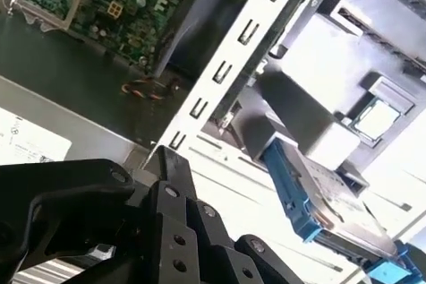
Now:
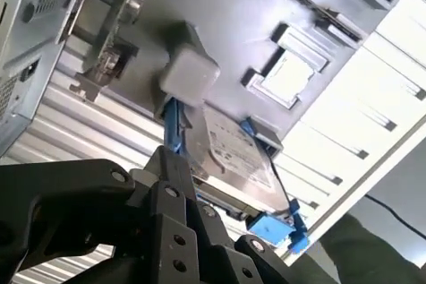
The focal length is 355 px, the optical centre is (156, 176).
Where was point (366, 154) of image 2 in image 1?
out of view
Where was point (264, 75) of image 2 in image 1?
[352, 118]
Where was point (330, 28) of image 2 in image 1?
[423, 77]
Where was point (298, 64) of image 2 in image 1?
[386, 108]
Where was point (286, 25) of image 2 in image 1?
[378, 74]
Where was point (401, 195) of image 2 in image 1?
hidden
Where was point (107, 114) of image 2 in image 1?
[197, 153]
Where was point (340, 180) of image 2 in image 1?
[410, 208]
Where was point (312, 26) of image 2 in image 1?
[402, 74]
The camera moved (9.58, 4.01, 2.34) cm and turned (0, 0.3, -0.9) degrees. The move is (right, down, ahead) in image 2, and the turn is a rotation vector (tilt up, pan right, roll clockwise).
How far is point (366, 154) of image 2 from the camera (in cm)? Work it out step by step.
In image 1: out of view, so can't triangulate
Estimated depth ≈ 39.2 cm
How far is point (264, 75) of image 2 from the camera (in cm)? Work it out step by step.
In image 1: (352, 118)
Lens distortion: small
Corrected for the turn = (352, 118) rotated by (0, -0.3, 0.9) degrees = (350, 121)
Disparity in x = 350 − 264 = 86 px
Pixels from centre = 350 − 156 = 194 px
Depth = (focal length × move right − pixels from centre × move ahead) / disparity = (355 × 9.58 − 194 × 2.34) / 86 = (3400.9 − 453.96) / 86 = 2946.94 / 86 = 34.3 cm
